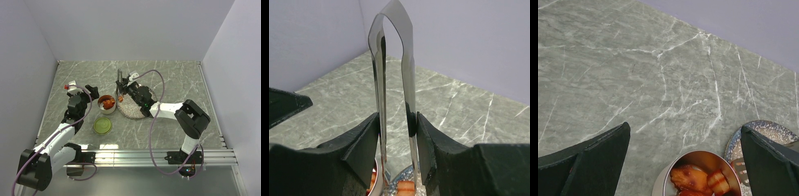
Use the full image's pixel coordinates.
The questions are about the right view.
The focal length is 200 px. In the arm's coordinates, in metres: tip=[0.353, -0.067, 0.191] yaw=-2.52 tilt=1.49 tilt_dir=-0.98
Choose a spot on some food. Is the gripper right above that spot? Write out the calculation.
Food: pixel (690, 179)
Spot straight below the gripper: (634, 180)
Gap right in the image ≈ 0.076 m
Gap up in the image ≈ 0.005 m
Image right, in the arm's axes = (cos(yaw), sin(yaw)) = (cos(-2.52), sin(-2.52)) = (-0.813, -0.582)
Image up, in the arm's axes = (-sin(yaw), cos(yaw)) = (0.582, -0.813)
Move = gap right · image right + gap up · image up = 0.076 · (-0.813, -0.582) + 0.005 · (0.582, -0.813) = (-0.059, -0.048) m
Goal = tip + move = (0.353, -0.067) + (-0.059, -0.048) = (0.294, -0.115) m
Length of the move = √((-0.059)² + (-0.048)²) = 0.076 m
Lined up (within 0.02 m)? 0.076 ≥ 0.02, so no
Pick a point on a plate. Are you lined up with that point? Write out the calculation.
Plate: pixel (770, 128)
Spot straight below the gripper: (634, 180)
Gap right in the image ≈ 0.273 m
Gap up in the image ≈ 0.141 m
Image right, in the arm's axes = (cos(yaw), sin(yaw)) = (cos(-2.52), sin(-2.52)) = (-0.813, -0.582)
Image up, in the arm's axes = (-sin(yaw), cos(yaw)) = (0.582, -0.813)
Move = gap right · image right + gap up · image up = 0.273 · (-0.813, -0.582) + 0.141 · (0.582, -0.813) = (-0.140, -0.274) m
Goal = tip + move = (0.353, -0.067) + (-0.140, -0.274) = (0.213, -0.341) m
Length of the move = √((-0.140)² + (-0.274)²) = 0.308 m
Lined up (within 0.02 m)? 0.308 ≥ 0.02, so no
